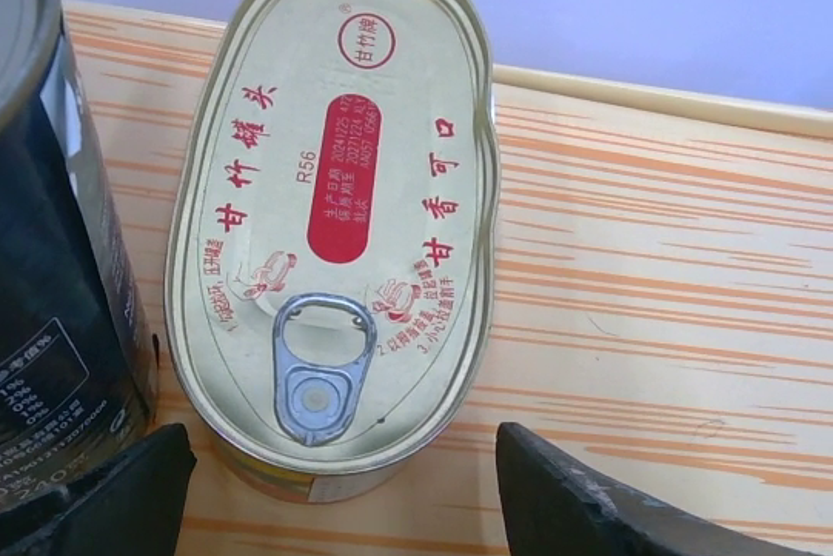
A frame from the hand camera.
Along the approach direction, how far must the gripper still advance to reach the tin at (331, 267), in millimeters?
The tin at (331, 267) is 19 millimeters ahead.
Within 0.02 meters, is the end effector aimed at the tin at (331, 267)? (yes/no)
no
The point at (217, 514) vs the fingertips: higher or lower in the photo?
The point at (217, 514) is lower in the photo.
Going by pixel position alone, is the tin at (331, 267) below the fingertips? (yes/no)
No.
